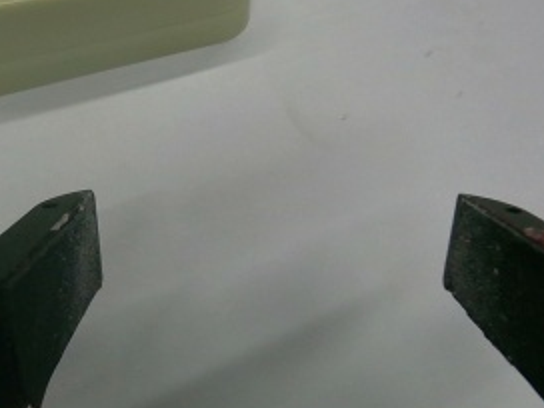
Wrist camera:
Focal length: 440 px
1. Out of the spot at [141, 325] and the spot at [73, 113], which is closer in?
The spot at [141, 325]
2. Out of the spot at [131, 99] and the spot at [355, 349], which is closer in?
The spot at [355, 349]
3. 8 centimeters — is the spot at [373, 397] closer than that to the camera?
No
